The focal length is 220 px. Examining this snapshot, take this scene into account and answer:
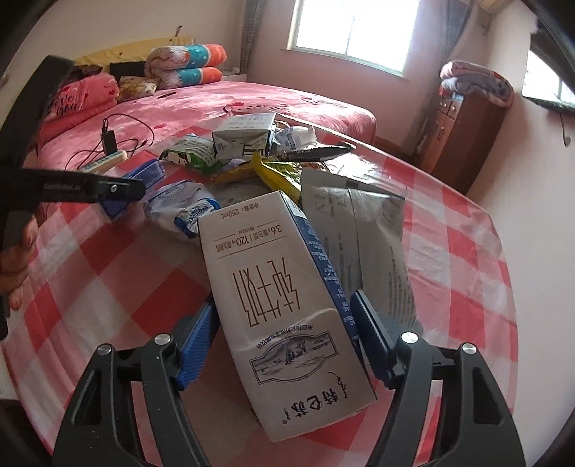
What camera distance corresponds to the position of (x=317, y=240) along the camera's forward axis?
0.115 metres

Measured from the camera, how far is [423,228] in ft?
0.766

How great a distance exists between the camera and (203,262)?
0.543ft

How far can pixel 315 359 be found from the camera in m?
0.083

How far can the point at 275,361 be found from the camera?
83 mm

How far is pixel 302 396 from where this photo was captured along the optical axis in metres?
0.074

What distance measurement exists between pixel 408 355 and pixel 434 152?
5.515 feet

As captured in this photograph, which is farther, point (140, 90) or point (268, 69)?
point (268, 69)

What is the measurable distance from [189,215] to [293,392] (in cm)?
12.2

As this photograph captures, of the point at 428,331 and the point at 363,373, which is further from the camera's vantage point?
the point at 428,331

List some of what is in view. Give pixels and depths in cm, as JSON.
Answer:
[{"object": "white milk carton", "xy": [284, 298], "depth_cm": 9.8}]

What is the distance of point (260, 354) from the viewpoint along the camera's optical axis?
84 mm

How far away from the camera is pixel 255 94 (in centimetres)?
111.6

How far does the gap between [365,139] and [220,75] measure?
154.3cm

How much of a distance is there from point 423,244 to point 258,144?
0.667 feet

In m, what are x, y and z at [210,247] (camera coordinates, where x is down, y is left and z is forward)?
(0.005, 0.042, 0.114)

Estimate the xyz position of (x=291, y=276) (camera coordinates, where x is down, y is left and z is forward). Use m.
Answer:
(0.018, -0.001, 0.103)

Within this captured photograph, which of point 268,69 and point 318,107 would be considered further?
point 268,69
